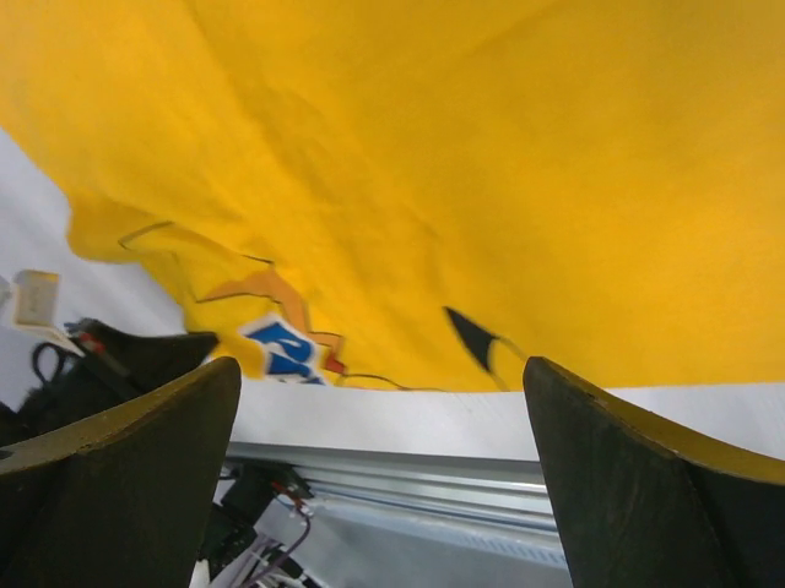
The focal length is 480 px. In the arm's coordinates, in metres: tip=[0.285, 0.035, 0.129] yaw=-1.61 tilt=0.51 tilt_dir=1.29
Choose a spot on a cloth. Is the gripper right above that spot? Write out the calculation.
Cloth: pixel (491, 172)
Going straight down, the gripper lands at: (501, 195)
Gap right in the picture: about -0.006 m
Gap up in the picture: about 0.010 m
Picture right, in the arm's axes = (cos(yaw), sin(yaw)) = (cos(-1.61), sin(-1.61)) = (-0.039, -0.999)
Picture up, in the arm's axes = (-sin(yaw), cos(yaw)) = (0.999, -0.039)
Move = gap right * picture right + gap up * picture up = -0.006 * (-0.039, -0.999) + 0.010 * (0.999, -0.039) = (0.010, 0.006) m
Goal = tip + move = (0.285, 0.035) + (0.010, 0.006) = (0.295, 0.041) m
Distance to move = sqrt(0.010^2 + 0.006^2) = 0.012 m
Lined up (within 0.02 m)? 0.012 < 0.02, so yes
